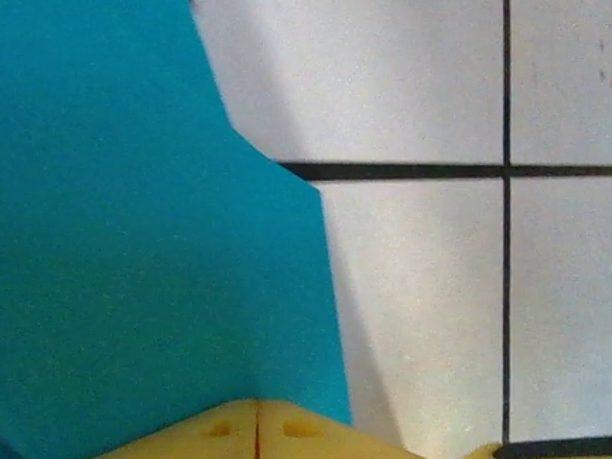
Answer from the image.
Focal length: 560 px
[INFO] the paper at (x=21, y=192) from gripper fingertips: 0.054 m.
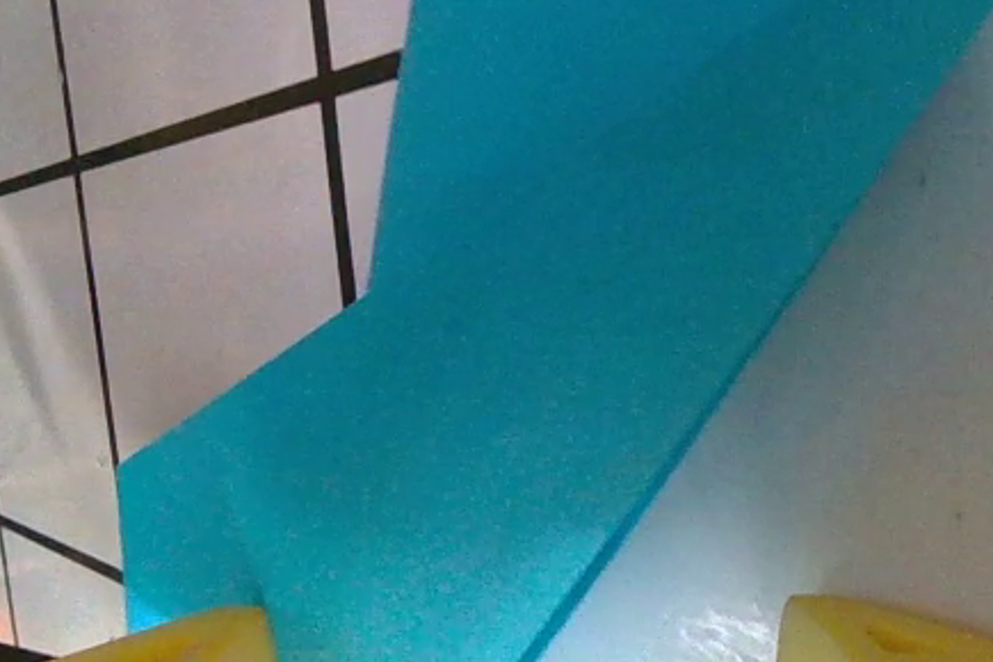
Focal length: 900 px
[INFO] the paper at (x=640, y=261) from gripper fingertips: 0.042 m.
